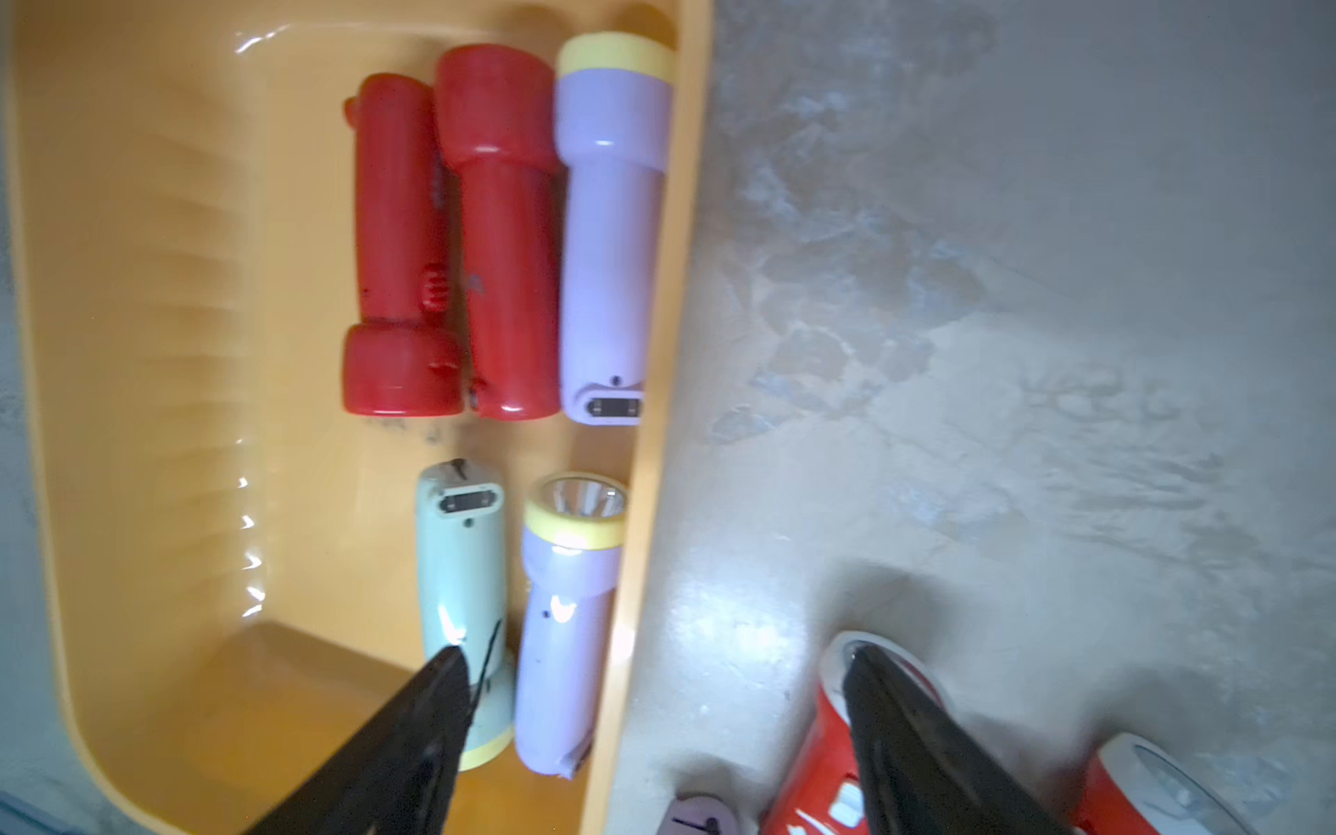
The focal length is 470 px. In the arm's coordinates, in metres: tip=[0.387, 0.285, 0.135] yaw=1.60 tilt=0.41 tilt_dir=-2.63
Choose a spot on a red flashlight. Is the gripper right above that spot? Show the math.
Red flashlight: at (494, 85)
Going straight down, the gripper lands at: (715, 505)
Offset right in the image ≈ -0.073 m
Offset up in the image ≈ 0.146 m
Image right, in the arm's axes = (cos(yaw), sin(yaw)) = (cos(1.60), sin(1.60)) = (-0.029, 1.000)
Image up, in the arm's axes = (-sin(yaw), cos(yaw)) = (-1.000, -0.029)
Move = offset right × image right + offset up × image up = -0.073 × (-0.029, 1.000) + 0.146 × (-1.000, -0.029) = (-0.144, -0.077) m
Target = tip + move = (0.387, 0.285) + (-0.144, -0.077) = (0.243, 0.208) m
Length of the move = √((-0.144)² + (-0.077)²) = 0.163 m
Lined up (within 0.02 m)? 0.163 ≥ 0.02, so no
